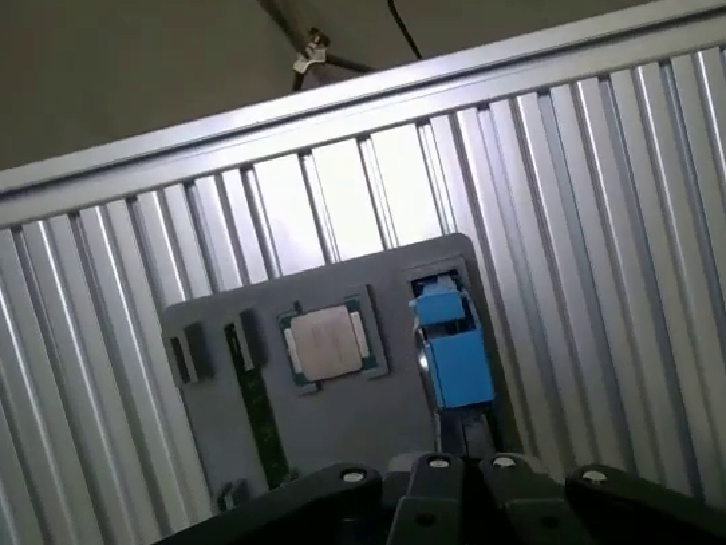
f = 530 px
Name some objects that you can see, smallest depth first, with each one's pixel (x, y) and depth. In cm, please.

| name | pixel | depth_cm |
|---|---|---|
| blue plastic connector | [446, 315] | 18.1 |
| green RAM module | [272, 458] | 32.4 |

